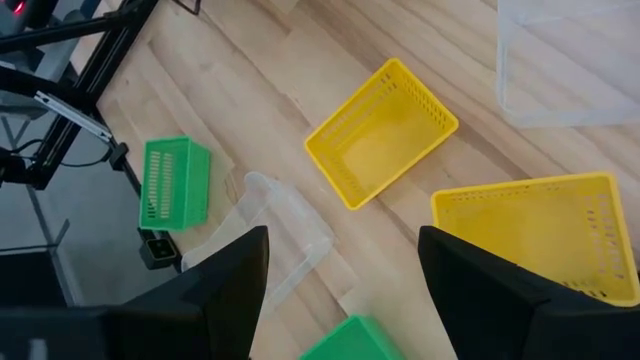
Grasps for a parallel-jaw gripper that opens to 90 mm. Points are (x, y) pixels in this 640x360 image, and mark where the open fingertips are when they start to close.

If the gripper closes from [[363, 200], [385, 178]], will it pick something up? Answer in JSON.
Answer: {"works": false, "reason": "too_narrow"}

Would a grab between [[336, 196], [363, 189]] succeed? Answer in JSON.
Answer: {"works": false, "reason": "off_balance"}

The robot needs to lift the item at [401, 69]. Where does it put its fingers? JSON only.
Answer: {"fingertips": [[343, 96], [370, 126]]}

